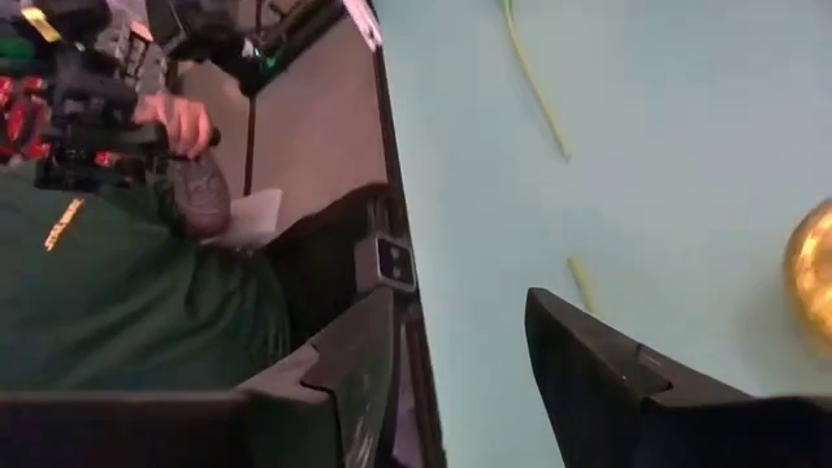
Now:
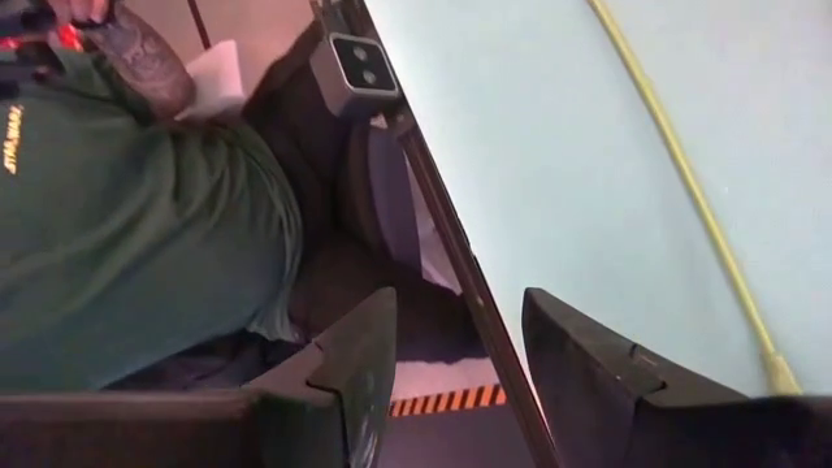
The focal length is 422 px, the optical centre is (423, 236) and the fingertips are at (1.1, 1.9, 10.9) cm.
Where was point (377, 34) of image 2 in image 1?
[410, 239]
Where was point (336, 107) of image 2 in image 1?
[363, 284]
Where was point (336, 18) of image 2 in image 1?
[382, 220]
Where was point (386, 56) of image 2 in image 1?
[413, 258]
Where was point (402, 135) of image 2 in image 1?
[410, 322]
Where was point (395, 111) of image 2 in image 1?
[409, 301]
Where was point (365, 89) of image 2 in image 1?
[391, 279]
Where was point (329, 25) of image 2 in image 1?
[376, 224]
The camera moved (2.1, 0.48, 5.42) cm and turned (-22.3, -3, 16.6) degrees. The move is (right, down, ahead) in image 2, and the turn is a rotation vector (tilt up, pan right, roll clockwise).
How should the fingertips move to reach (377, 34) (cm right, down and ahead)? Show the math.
Same point in image 1: (410, 239)
Lens distortion: small
With the camera's turn undone = (410, 239) rotated by (22.3, 3, -16.6) degrees = (408, 70)
Disparity in y = 70 - 34 = 36 px
Pixels from centre = 70 - 236 = -166 px
Depth = (focal length * move down - pixels from centre * move ahead) / disparity = (422 * 0.48 - (-166) * 5.42) / 36 = (202.56 - (-899.72)) / 36 = 1102.28 / 36 = 30.6 cm
Right of the camera: about -3.3 cm
Down from the camera: about -14.8 cm
From the fingertips = (right, down, depth) - fingertips = (-3.3, -14.8, 30.6) - (1.1, 1.9, 10.9) = (-4.4, -16.7, 19.7) cm
Between the fingers? no
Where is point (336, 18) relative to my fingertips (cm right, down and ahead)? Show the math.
Same point in image 1: (382, 220)
Lens distortion: small
With the camera's turn undone = (382, 220) rotated by (22.3, 3, -16.6) degrees = (373, 58)
Disparity in y = 58 - 18 = 40 px
Pixels from centre = 58 - 236 = -178 px
Depth = (focal length * move down - pixels from centre * move ahead) / disparity = (422 * 0.48 - (-178) * 5.42) / 40 = (202.56 - (-964.76)) / 40 = 1167.32 / 40 = 29.2 cm
Right of the camera = (x - centre x) * depth / focal length = (336 - 423) * 29.2 / 422 = -6.0 cm
Down from the camera = (y - centre y) * depth / focal length = (18 - 236) * 29.2 / 422 = -15.1 cm
From the fingertips = (right, down, depth) - fingertips = (-6.0, -15.1, 29.2) - (1.1, 1.9, 10.9) = (-7.1, -17.0, 18.3) cm
Between the fingers? no
